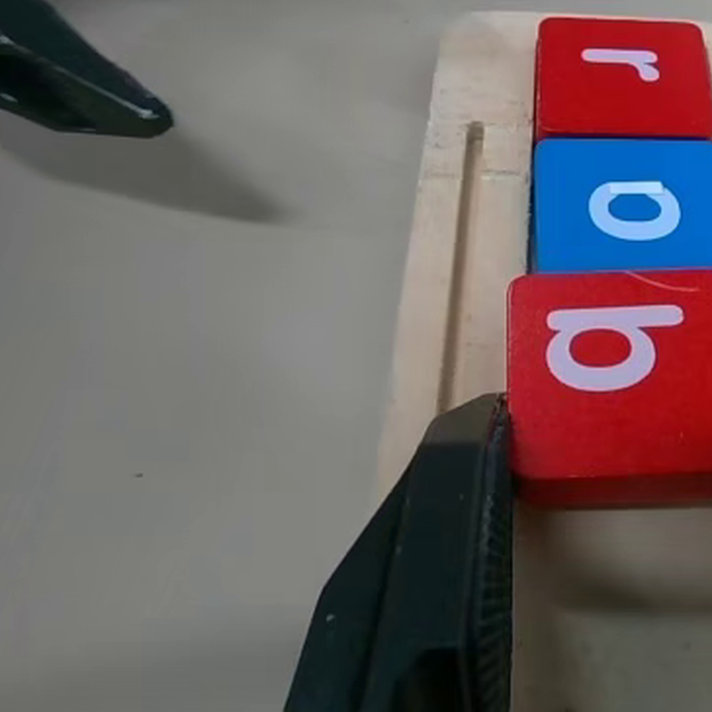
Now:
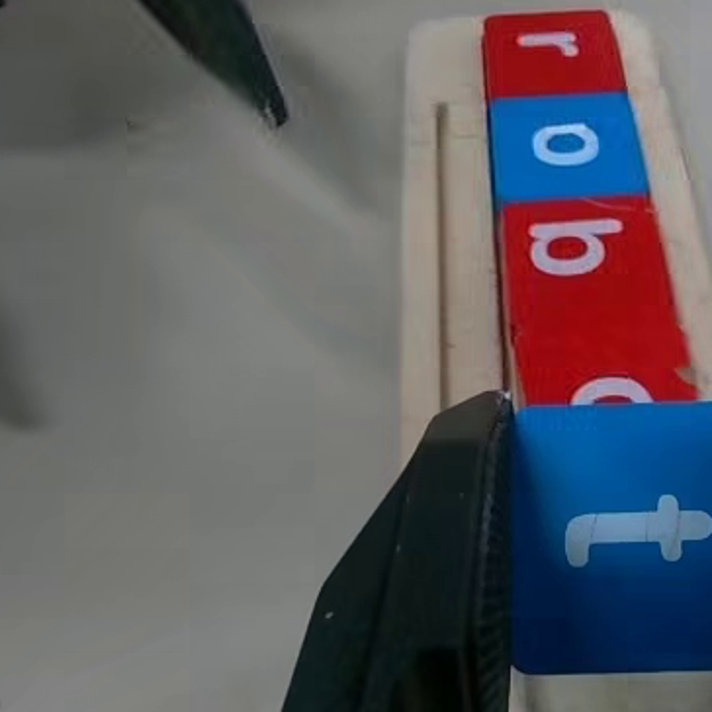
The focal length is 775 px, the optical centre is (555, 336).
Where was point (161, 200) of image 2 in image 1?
[98, 213]
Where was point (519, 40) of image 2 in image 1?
[585, 53]
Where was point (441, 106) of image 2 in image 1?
[474, 127]
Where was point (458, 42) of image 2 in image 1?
[507, 43]
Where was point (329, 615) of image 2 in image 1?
on the gripper
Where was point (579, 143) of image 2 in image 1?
[653, 210]
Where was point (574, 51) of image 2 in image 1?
[653, 75]
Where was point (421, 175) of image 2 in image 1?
[436, 219]
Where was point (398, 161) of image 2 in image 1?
[409, 194]
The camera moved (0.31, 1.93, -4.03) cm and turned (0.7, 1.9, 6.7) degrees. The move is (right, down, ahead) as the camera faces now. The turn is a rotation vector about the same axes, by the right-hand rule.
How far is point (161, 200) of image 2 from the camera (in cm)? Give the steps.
Same point in image 1: (98, 213)
Lens distortion: small
Corrected for the turn = (98, 213) rotated by (-0.7, -1.9, -6.7) degrees = (52, 277)
Shift in x = 52 - 161 = -109 px
Pixels from centre = 52 - 555 = -503 px
Depth = (focal length * move right - pixels from centre * move ahead) / shift = (775 * 0.31 - (-503) * (-4.03)) / (-109) = (240.25 - 2027.09) / (-109) = -1786.84 / (-109) = 16.4 cm
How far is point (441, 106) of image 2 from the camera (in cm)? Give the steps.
Same point in image 1: (474, 127)
Lens distortion: small
Corrected for the turn = (474, 127) rotated by (-0.7, -1.9, -6.7) degrees = (425, 149)
Shift in y = 149 - 106 = 43 px
Pixels from centre = 149 - 336 = -187 px
Depth = (focal length * move down - pixels from centre * move ahead) / shift = (775 * 1.93 - (-187) * (-4.03)) / 43 = (1495.75 - 753.61) / 43 = 742.14 / 43 = 17.3 cm
